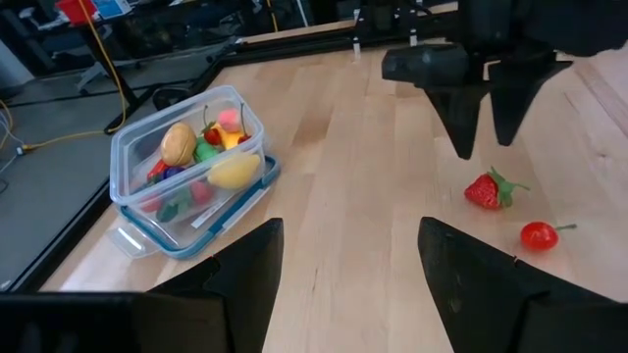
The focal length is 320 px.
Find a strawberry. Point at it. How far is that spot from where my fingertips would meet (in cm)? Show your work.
Where the fingertips would meet: at (346, 235), depth ≈ 11.0 cm
Strawberry: at (489, 191), depth ≈ 28.8 cm
Forward = object depth − fingertip depth = 28.8 − 11.0 = 17.8 cm
Right of the fingertips ≈ 14.6 cm
Down from the fingertips ≈ -0.8 cm
Total distance = √(forward² + right² + down²) = √(17.8² + 14.6² + (-0.8)²) = 23.0 cm
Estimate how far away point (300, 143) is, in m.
0.438
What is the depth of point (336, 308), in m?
0.258
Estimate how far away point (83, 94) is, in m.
3.295
